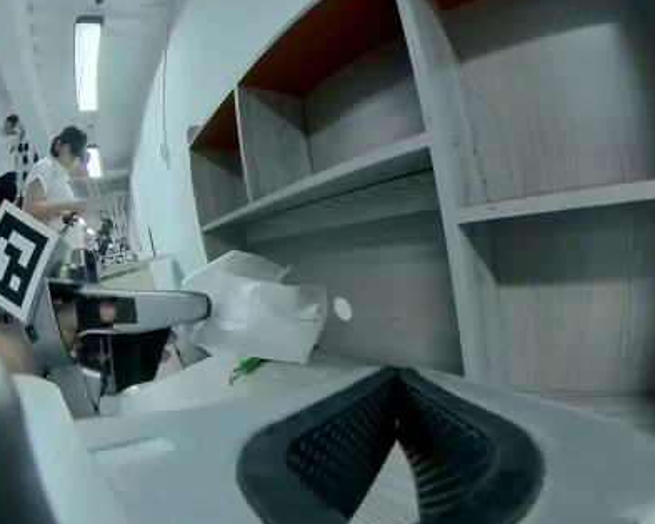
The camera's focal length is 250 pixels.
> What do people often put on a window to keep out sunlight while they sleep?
Curtains or blinds
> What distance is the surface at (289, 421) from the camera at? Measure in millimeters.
~71mm
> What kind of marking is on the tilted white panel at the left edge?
It has a black and white blocky pattern, like a square code marker.
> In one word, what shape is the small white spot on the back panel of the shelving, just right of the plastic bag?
Round
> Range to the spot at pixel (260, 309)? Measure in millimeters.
~220mm
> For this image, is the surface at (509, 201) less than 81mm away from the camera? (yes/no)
No
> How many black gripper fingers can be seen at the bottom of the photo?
There are two black gripper fingers.
